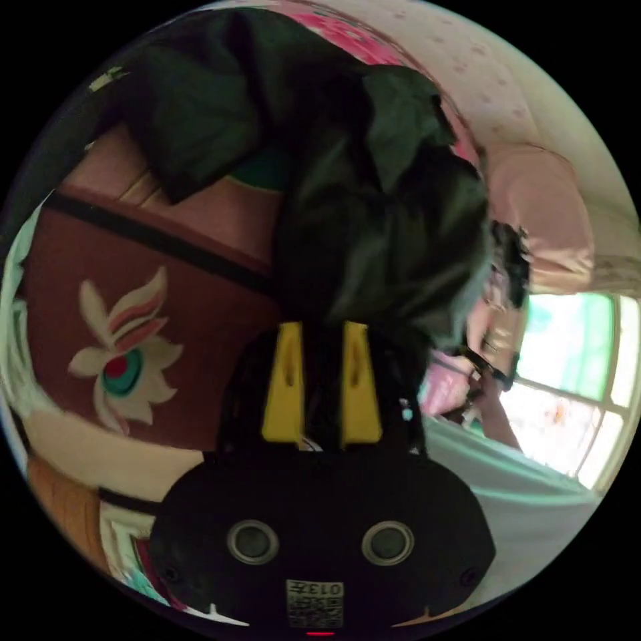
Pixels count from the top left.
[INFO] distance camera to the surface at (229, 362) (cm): 19
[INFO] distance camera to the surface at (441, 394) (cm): 67
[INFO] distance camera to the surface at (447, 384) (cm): 68
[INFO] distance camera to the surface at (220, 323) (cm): 18
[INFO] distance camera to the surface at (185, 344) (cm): 16
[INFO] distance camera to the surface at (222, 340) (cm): 18
